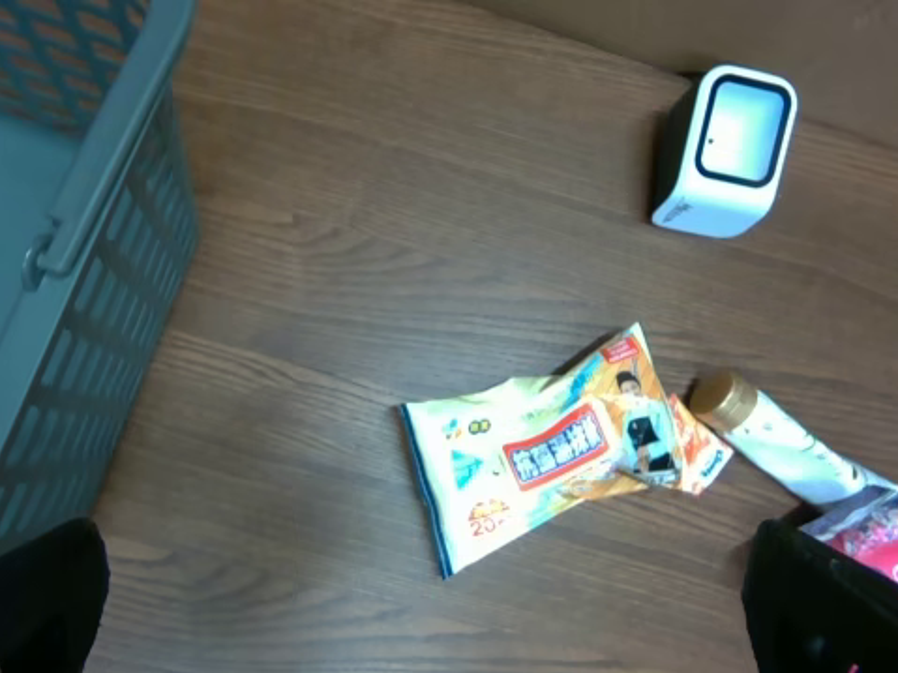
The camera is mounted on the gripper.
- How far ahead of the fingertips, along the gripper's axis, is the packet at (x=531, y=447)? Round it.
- I'd say 0.32 meters.
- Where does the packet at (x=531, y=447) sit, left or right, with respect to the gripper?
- The packet at (x=531, y=447)? right.
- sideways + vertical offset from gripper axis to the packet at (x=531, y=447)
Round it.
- Shift 0.09 meters right and 0.21 meters down.
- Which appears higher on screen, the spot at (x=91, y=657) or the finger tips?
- In the photo, the finger tips appear higher than the spot at (x=91, y=657).
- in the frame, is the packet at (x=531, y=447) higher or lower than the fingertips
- The packet at (x=531, y=447) is higher in the frame.
